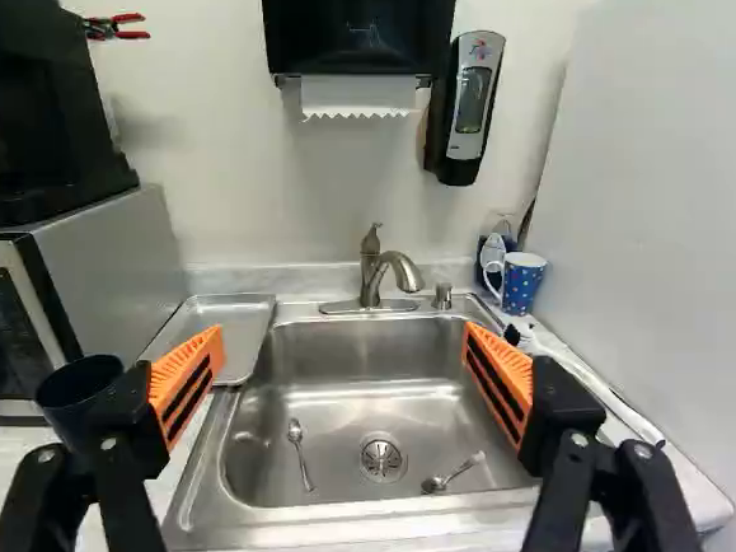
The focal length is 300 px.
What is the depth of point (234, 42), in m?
0.64
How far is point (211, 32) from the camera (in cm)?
62.7
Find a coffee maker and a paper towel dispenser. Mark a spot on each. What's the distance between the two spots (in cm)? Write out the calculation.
Coffee maker: pixel (19, 149), depth ~ 44.9 cm
Paper towel dispenser: pixel (350, 9), depth ~ 44.6 cm
Gap across the image ~ 54.4 cm
Depth gap = 44.9 - 44.6 = 0.3 cm
Total distance = sqrt(gap across the image**2 + depth gap**2) = sqrt(54.4**2 + 0.3**2) = 54.4 cm
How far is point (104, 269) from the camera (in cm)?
49.8
